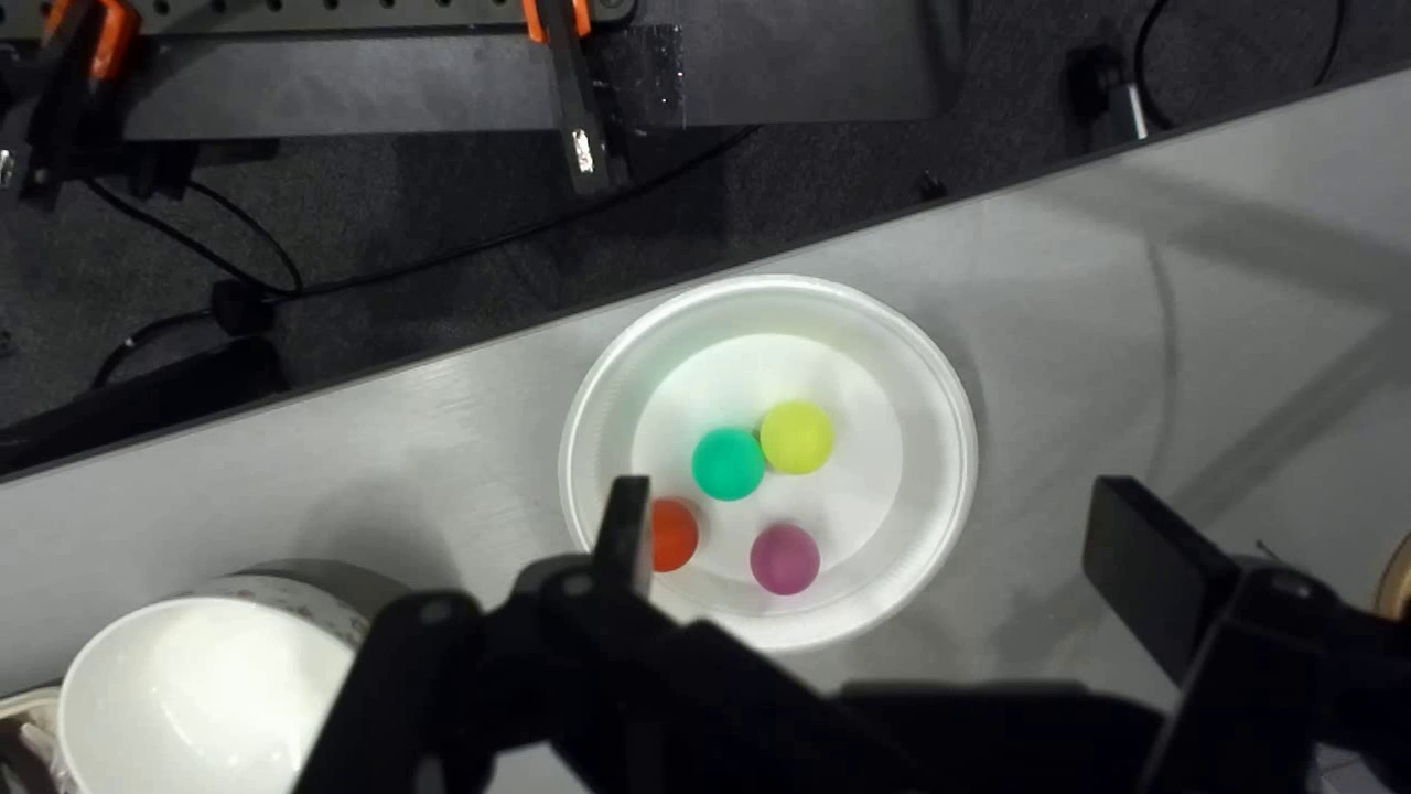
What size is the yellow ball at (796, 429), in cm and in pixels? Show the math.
True size: about 3.9 cm
Opposite edges: (796, 400), (796, 473)
Size in pixels = 473 - 400 = 73 px
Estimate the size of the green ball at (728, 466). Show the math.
True size: about 3.9 cm
Opposite edges: (728, 428), (728, 500)
Size in pixels = 500 - 428 = 72 px
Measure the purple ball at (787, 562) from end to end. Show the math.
True size: about 3.8 cm
Opposite edges: (760, 535), (809, 584)
Size in pixels = sqrt((809 - 760)^2 + (584 - 535)^2) = 69 px
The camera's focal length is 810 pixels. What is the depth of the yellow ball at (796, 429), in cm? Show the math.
Distance from the camera = focal length * true size / size in pixels = 810 * 3.9 / 73 = 43.3 cm
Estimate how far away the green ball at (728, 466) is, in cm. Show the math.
Distance from the camera = focal length * true size / size in pixels = 810 * 3.9 / 72 = 43.9 cm
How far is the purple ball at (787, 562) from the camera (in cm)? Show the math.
Distance from the camera = focal length * true size / size in pixels = 810 * 3.8 / 69 = 44.6 cm
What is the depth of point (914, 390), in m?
0.434
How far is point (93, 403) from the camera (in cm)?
95.8
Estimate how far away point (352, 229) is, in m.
1.148
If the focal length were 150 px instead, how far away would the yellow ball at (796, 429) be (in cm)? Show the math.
Distance from the camera = focal length * true size / size in pixels = 150 * 3.9 / 73 = 8.0 cm
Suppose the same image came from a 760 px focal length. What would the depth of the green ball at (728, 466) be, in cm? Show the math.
Distance from the camera = focal length * true size / size in pixels = 760 * 3.9 / 72 = 41.2 cm
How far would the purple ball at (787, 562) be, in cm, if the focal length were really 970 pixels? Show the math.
Distance from the camera = focal length * true size / size in pixels = 970 * 3.8 / 69 = 53.4 cm
